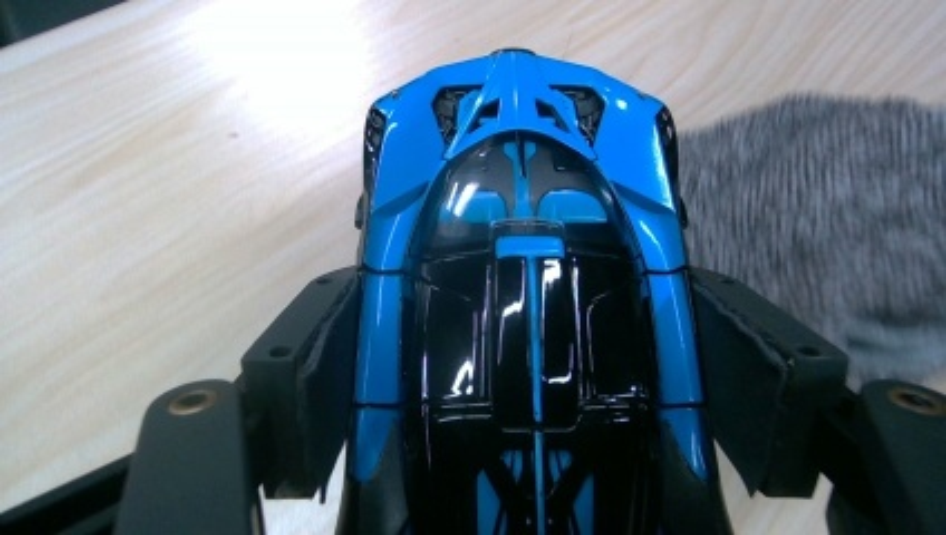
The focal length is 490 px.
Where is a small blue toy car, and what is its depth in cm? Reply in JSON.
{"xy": [529, 431], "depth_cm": 7.5}
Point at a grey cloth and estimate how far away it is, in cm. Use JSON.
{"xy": [813, 174], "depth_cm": 22.4}
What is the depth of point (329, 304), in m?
0.077
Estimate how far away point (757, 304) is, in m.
0.076
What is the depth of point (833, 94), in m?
0.252
